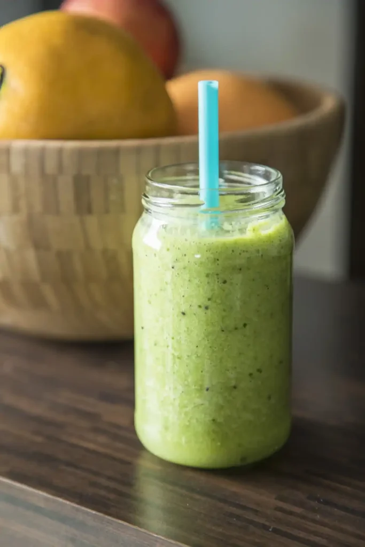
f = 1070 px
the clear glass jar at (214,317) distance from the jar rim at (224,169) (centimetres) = 9.2
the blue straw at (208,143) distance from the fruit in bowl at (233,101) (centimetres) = 12.8
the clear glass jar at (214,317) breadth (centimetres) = 7.2
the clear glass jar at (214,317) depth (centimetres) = 48.3
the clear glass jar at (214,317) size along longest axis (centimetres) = 14.0
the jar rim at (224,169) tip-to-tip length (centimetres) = 6.7
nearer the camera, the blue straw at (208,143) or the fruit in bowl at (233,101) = blue straw
